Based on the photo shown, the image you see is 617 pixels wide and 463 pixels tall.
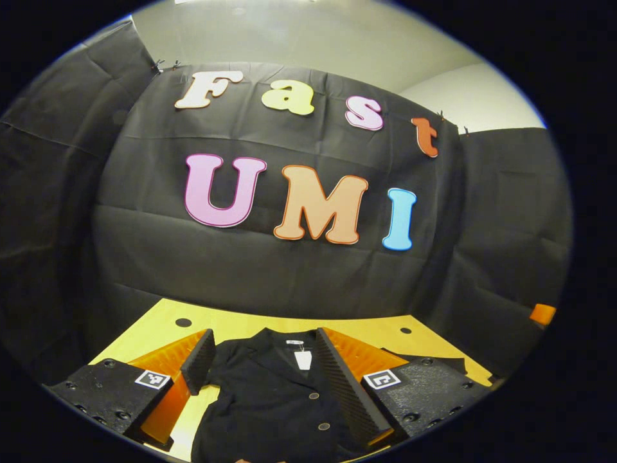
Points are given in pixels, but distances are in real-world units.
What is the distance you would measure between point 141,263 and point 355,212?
3.020 feet

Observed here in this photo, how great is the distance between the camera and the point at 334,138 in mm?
815

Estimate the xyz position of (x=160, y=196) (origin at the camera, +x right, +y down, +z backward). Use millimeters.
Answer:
(-583, -166, -644)

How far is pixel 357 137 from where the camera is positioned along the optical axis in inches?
32.98

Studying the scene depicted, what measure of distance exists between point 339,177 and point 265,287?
582 mm

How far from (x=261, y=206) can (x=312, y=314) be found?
21.51 inches

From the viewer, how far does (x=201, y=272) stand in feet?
2.25

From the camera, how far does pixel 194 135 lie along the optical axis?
67.3 cm

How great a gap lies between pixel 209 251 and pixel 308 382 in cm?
60.7

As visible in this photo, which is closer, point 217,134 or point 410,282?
point 217,134

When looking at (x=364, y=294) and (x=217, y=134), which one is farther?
(x=364, y=294)

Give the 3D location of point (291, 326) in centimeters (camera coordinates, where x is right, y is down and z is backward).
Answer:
(-4.7, 39.1, -66.1)

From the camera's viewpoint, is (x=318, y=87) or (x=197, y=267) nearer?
(x=197, y=267)

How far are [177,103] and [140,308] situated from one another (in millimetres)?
1126

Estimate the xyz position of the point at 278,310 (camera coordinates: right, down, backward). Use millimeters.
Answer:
(-110, 366, -762)

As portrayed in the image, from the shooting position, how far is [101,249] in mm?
534

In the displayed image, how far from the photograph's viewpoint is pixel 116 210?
567mm

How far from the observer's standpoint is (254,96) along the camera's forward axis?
733 millimetres

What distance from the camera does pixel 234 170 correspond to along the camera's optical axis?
718mm

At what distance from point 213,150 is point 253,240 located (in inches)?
17.88

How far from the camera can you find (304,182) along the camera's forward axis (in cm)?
77.9
